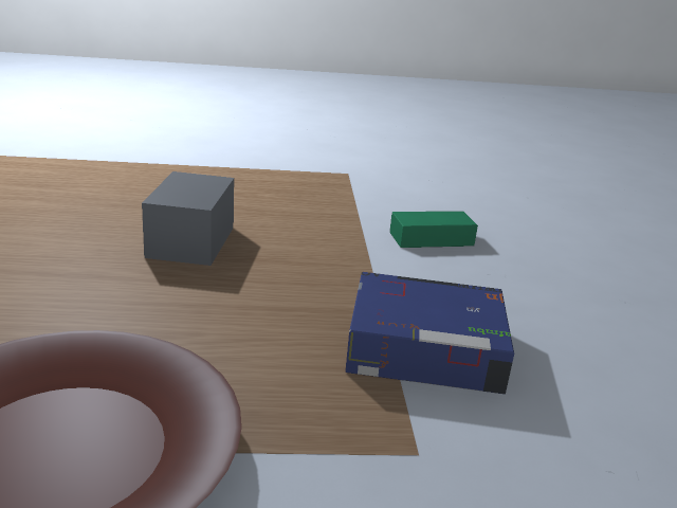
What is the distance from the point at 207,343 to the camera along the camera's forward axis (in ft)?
1.347

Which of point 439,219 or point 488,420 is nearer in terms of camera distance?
point 488,420

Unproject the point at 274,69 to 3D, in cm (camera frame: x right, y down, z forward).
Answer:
(-10.8, -31.3, 117.8)

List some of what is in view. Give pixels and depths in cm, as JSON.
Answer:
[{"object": "block", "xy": [188, 218], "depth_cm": 48.7}, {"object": "box", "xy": [431, 333], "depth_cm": 38.6}]

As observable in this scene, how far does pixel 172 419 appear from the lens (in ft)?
1.105

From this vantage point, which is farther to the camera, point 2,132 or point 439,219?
point 2,132

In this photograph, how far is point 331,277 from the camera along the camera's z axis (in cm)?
49.9

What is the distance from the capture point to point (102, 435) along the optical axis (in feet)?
1.071

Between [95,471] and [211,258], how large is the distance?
8.48 inches

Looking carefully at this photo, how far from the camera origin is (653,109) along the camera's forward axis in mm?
1123

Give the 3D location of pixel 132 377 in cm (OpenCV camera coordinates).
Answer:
(-10.7, 6.4, 36.1)

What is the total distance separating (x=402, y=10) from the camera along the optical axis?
1.159m

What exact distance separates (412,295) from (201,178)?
0.684 feet

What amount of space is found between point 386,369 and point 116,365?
146mm

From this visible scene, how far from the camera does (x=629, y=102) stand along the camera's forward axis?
3.814 ft

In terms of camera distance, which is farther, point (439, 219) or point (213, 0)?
point (213, 0)

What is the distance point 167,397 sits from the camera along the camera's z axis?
34.9 cm

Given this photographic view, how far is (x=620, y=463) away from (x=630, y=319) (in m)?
0.160
